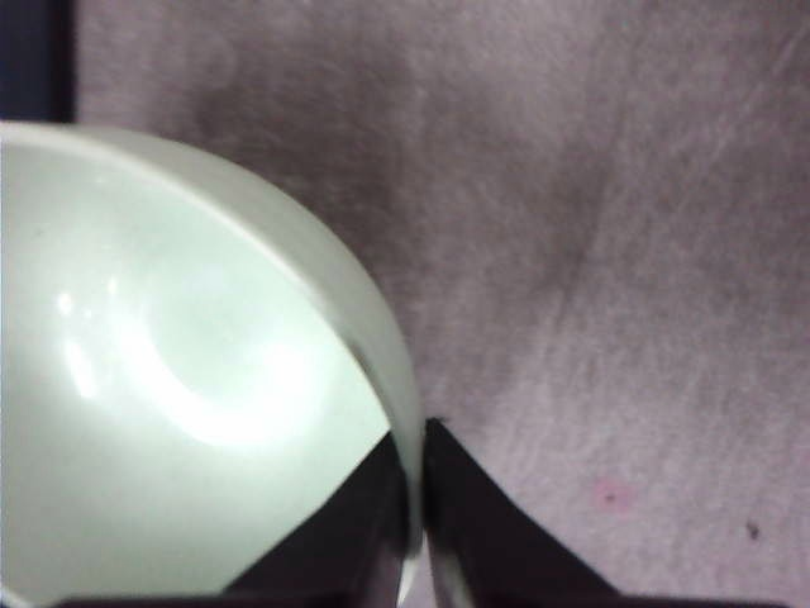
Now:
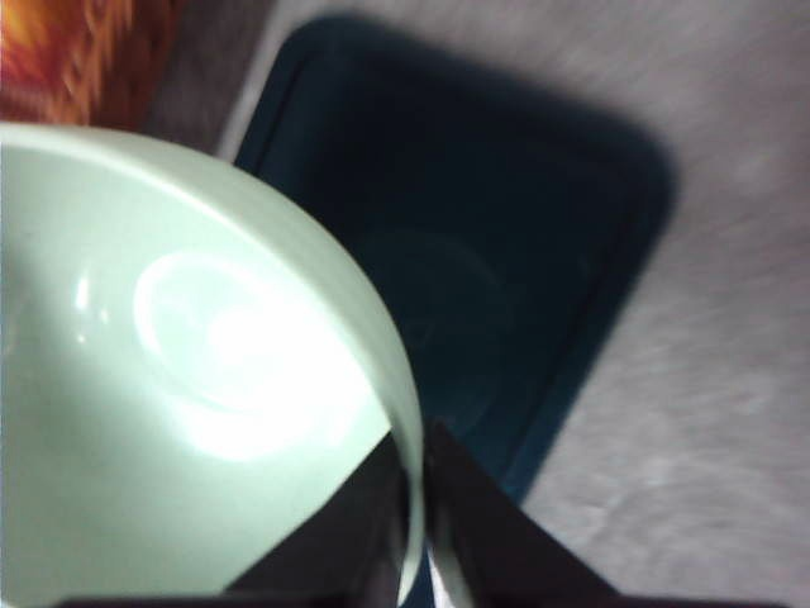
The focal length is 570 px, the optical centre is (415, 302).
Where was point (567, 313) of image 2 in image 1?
[33, 64]
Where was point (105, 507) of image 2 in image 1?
out of view
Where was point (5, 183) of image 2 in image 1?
moved
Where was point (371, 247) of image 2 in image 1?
out of view
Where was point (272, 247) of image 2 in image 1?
moved
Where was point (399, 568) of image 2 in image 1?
on the gripper
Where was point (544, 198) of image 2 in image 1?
out of view
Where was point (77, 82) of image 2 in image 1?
out of view
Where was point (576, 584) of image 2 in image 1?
on the gripper
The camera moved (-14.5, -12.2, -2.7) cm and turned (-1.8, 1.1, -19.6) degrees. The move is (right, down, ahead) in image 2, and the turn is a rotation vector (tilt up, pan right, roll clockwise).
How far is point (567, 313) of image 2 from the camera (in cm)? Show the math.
Match in image 1: (33, 64)
Lens distortion: small
With the camera's turn undone = (33, 64) rotated by (1.8, -1.1, 19.6) degrees = (119, -80)
Parallax in x = 119 - 567 = -448 px
Pixels from centre = 119 - 415 = -296 px
Depth = (focal length * move right - pixels from centre * move ahead) / parallax = (570 * (-14.5) - (-296) * (-2.7)) / (-448) = (-8265 - 799.2) / (-448) = -9064.2 / (-448) = 20.2 cm
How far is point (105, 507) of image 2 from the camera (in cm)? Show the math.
Match in image 1: out of view, so can't triangulate
Depth ≈ 14.8 cm
